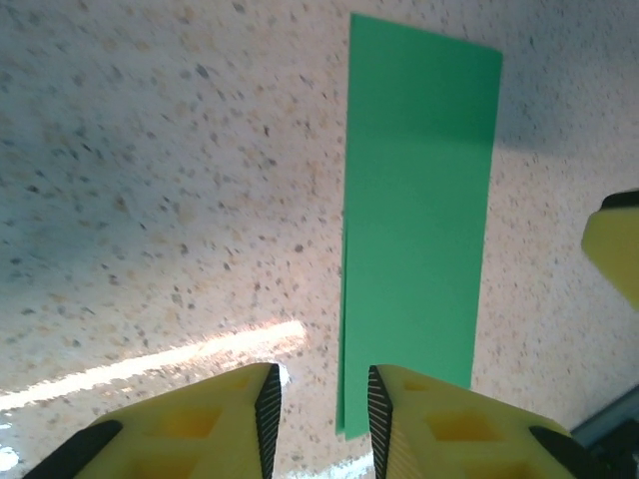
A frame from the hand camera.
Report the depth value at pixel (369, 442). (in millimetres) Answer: I'd estimate 201 millimeters.
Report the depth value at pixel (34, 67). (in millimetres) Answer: I'd estimate 108 millimeters.
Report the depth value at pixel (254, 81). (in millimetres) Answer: I'd estimate 141 millimeters.
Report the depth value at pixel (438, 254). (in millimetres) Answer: I'd estimate 206 millimeters.
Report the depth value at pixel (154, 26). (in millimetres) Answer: I'd estimate 122 millimeters.
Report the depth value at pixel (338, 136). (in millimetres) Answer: I'd estimate 163 millimeters.
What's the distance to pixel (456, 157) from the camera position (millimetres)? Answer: Around 201 millimeters.
